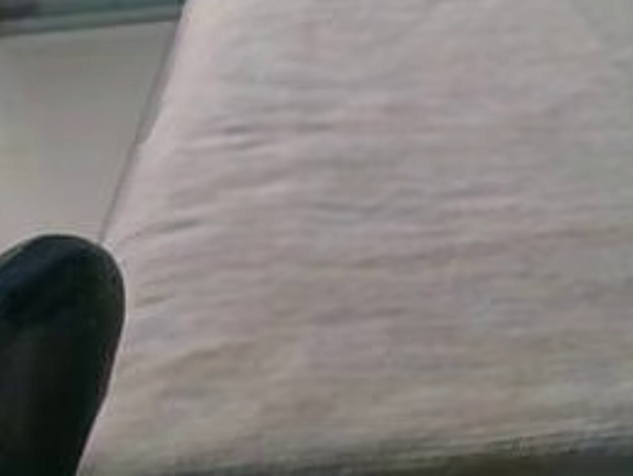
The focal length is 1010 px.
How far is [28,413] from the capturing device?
0.263ft

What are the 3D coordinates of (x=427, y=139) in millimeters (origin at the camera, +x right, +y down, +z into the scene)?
(29, -26, 261)

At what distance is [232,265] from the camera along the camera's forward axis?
221mm

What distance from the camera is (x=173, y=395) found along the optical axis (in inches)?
7.44

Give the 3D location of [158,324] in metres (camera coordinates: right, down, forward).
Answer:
(-0.032, 0.018, 0.206)

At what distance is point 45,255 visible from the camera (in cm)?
9.4

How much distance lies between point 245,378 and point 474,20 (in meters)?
0.179

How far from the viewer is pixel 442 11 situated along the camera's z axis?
1.094ft

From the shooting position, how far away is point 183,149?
10.61 inches

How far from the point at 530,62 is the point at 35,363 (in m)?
0.238

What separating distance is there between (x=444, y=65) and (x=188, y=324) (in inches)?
5.21

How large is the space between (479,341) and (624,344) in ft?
0.089

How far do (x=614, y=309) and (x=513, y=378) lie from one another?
0.029 metres

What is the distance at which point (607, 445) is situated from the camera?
17.0 centimetres

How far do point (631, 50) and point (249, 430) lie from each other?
0.596 ft

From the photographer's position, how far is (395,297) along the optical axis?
207 millimetres

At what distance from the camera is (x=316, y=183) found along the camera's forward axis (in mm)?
247

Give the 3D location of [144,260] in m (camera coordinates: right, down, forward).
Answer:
(-0.039, 0.005, 0.227)
